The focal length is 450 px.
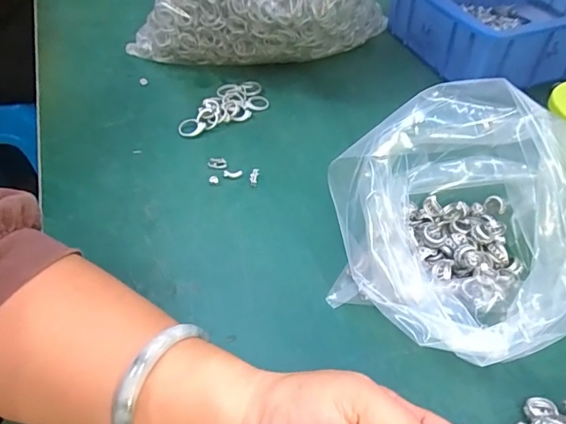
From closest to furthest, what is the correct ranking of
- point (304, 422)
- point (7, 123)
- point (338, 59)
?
1. point (304, 422)
2. point (338, 59)
3. point (7, 123)

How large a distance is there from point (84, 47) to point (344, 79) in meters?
0.314

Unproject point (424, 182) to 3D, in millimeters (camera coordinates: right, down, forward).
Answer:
(107, -22, 337)

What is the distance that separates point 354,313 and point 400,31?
0.406 m

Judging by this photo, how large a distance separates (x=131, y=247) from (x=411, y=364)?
0.214 m

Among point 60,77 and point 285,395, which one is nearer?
point 285,395

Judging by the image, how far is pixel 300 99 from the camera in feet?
1.587

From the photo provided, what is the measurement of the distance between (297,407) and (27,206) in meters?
0.195

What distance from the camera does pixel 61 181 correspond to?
1.309ft

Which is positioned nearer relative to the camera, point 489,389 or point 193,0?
point 489,389

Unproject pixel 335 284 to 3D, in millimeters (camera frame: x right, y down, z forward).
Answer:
(38, 51, 321)

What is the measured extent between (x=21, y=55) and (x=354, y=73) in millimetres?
624

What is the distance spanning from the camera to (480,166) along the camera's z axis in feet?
1.080

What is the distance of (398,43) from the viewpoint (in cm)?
57.3

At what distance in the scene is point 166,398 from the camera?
215 millimetres

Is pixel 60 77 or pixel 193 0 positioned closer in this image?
pixel 193 0

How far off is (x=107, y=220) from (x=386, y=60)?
37.3 cm

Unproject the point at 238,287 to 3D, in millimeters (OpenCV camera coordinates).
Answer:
(-31, 54, 326)

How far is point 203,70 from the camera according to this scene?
518mm

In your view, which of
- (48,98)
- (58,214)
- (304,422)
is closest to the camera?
(304,422)

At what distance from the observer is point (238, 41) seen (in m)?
0.469

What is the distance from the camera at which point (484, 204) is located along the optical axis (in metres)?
0.371

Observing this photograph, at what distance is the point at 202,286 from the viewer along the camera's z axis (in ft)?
1.066
